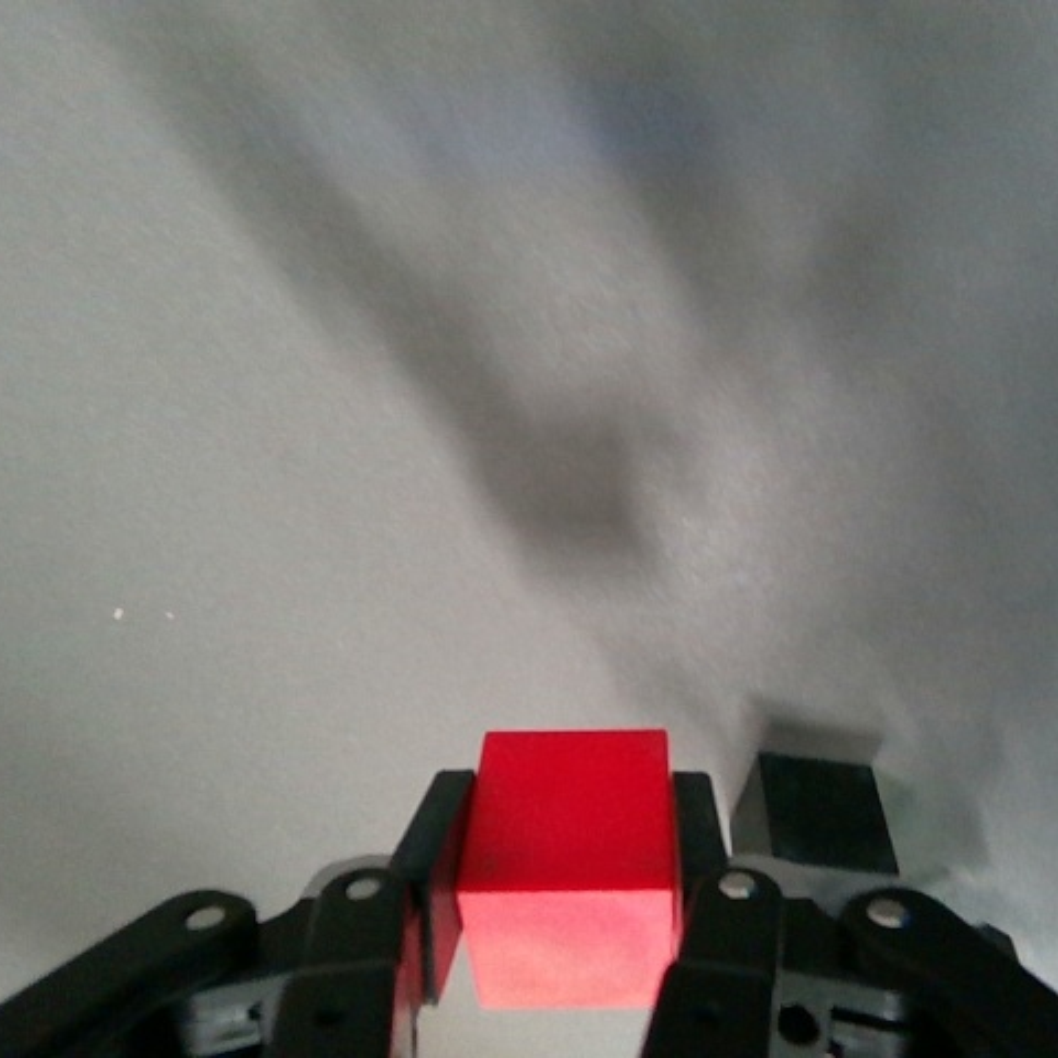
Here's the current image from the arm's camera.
The red cube seen at column 565, row 865 is approximately 34 millimeters in width.
Of the red cube seen at column 565, row 865 and the black cube seen at column 823, row 810, the one nearer the lens is the red cube.
